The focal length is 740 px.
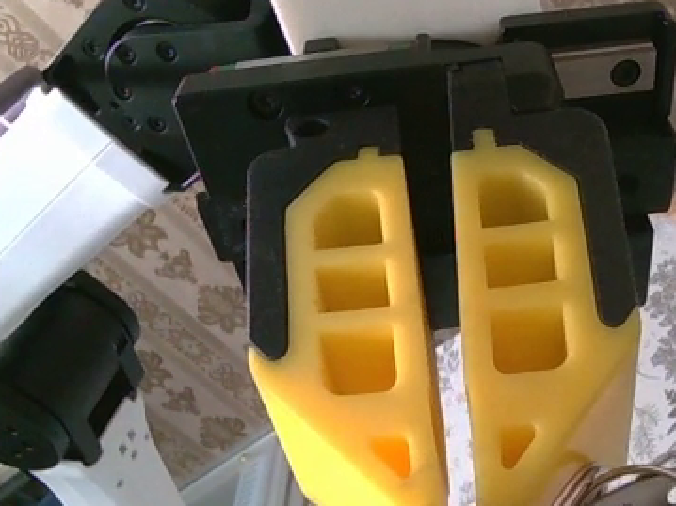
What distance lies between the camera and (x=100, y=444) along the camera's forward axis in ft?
1.47

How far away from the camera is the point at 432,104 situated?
0.452ft

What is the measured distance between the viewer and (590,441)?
0.10 meters

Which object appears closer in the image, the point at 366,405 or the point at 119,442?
the point at 366,405

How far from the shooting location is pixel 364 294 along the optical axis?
11.5 cm

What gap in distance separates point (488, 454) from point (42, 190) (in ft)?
0.87

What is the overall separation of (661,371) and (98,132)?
0.44 meters

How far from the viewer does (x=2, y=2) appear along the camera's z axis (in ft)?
2.32

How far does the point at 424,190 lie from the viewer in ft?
0.49

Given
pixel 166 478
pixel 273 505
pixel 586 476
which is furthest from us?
pixel 273 505

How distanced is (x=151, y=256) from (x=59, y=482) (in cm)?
40.5

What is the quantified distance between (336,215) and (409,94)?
3.1 cm

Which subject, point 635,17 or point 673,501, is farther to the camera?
point 635,17

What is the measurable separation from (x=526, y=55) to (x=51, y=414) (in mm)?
351

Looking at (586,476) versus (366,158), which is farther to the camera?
(366,158)

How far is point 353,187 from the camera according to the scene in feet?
0.40

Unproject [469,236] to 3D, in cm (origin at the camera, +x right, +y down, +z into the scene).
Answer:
(2.0, -0.3, 11.0)

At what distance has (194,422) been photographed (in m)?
0.96

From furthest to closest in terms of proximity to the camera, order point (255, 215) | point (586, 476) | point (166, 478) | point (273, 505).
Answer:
point (273, 505), point (166, 478), point (255, 215), point (586, 476)

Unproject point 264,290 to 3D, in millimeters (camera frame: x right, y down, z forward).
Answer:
(-11, 6, 116)

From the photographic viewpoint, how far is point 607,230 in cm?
10.9

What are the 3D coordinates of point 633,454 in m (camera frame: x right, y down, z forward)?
(0.214, 0.147, 0.507)

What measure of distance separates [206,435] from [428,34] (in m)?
0.88
